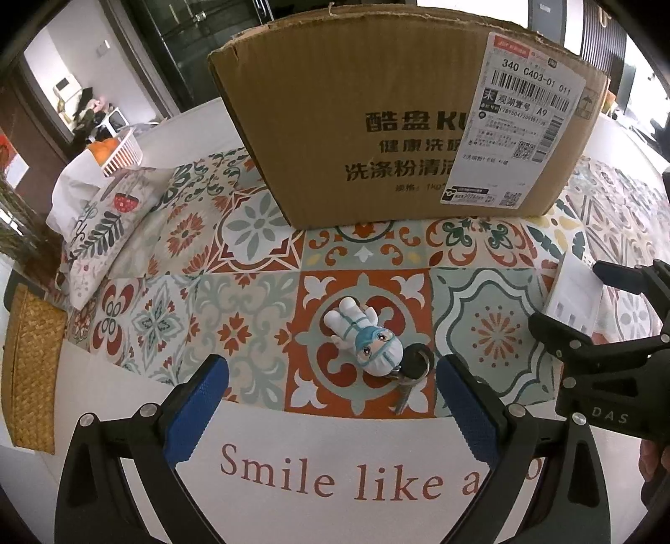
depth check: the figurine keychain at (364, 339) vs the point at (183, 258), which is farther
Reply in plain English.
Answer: The point at (183, 258), I'd say.
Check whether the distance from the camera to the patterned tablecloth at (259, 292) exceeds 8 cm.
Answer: yes
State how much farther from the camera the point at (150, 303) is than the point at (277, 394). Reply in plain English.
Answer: By about 5.5 cm.
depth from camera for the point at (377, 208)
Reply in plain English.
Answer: Roughly 18.2 cm from the viewpoint.
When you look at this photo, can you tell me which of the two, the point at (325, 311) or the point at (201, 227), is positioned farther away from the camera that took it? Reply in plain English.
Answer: The point at (201, 227) is further away.
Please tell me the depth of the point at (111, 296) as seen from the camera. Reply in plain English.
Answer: The point at (111, 296) sits about 23.1 cm away.
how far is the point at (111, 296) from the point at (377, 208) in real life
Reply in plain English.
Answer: Approximately 31.8 cm.
